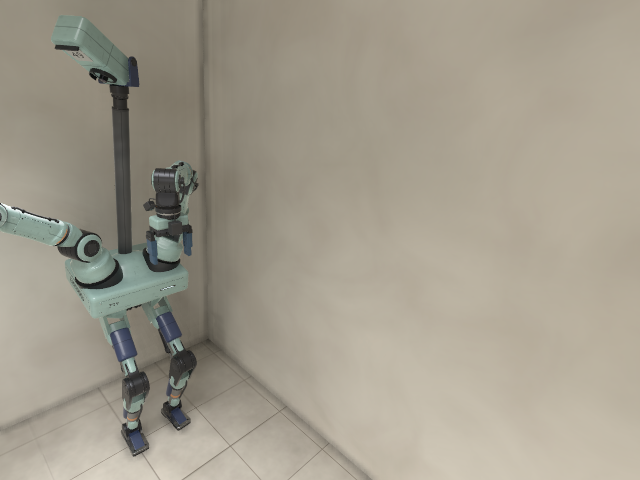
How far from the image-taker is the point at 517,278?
1037 millimetres

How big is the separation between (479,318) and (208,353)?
1.694m

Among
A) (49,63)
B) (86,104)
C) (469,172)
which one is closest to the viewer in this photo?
(469,172)

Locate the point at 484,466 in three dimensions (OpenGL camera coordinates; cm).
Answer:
(54.2, -74.7, -123.1)

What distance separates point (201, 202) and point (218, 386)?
101.2 centimetres

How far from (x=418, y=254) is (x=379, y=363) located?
19.41 inches

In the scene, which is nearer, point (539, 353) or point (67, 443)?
point (539, 353)

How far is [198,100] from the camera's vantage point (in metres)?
1.867

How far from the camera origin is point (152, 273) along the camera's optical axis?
151.8 cm

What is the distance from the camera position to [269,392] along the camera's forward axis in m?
2.030

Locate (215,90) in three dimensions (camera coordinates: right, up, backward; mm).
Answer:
(-506, 723, -1806)

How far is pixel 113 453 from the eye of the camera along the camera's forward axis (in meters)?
1.620

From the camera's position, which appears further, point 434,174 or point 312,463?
point 312,463

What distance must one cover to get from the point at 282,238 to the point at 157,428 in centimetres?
107.5

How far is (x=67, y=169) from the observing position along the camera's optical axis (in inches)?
60.92

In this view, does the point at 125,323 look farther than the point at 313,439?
No

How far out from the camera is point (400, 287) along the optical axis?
4.298ft

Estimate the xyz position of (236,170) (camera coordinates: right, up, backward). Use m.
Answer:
(-0.408, 0.340, -1.825)

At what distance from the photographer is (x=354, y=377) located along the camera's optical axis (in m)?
1.563

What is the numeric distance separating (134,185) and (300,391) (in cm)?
127.7

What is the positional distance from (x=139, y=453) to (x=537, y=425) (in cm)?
156.6

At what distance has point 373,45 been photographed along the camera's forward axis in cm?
118.8

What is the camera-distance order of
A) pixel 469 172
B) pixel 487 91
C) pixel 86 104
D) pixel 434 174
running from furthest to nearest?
pixel 86 104
pixel 434 174
pixel 469 172
pixel 487 91
